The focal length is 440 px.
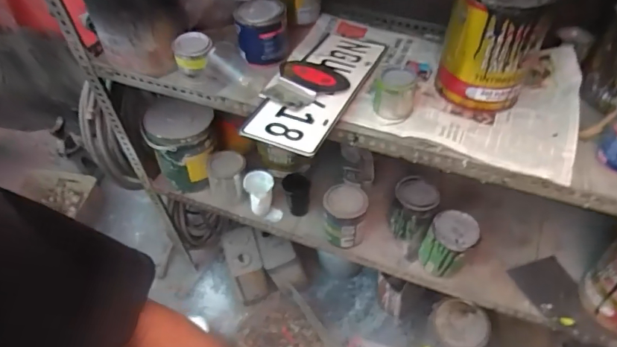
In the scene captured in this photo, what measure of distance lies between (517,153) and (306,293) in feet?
3.045

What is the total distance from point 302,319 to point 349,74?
87.7 centimetres

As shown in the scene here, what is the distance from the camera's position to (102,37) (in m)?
0.840

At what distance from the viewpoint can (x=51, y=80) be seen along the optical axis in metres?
1.843

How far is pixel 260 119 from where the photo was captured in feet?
2.511

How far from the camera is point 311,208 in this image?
1.182 metres

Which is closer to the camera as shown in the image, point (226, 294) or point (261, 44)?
point (261, 44)

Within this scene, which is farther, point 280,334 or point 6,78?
point 6,78

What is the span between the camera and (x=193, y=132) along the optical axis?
1057 mm

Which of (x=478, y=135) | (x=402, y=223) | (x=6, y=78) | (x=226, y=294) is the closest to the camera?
(x=478, y=135)

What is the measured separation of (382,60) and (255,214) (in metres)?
0.497

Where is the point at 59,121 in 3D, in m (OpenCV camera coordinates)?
(-0.932, -0.194, 1.685)

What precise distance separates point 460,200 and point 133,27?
2.758ft

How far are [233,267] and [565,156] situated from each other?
951 mm

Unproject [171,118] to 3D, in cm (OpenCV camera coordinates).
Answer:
(-33.2, -13.2, 107.8)

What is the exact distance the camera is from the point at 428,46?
94.6 centimetres

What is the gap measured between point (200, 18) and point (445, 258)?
741 millimetres

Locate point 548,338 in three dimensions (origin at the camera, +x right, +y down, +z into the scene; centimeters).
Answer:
(69.7, 47.8, 123.3)

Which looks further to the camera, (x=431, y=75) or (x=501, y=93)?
(x=431, y=75)

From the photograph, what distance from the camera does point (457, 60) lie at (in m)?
0.766

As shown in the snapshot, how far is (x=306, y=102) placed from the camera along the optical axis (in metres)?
0.793

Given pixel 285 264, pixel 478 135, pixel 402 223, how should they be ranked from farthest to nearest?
pixel 285 264 → pixel 402 223 → pixel 478 135

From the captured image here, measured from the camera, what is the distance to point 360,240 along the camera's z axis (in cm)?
105.2
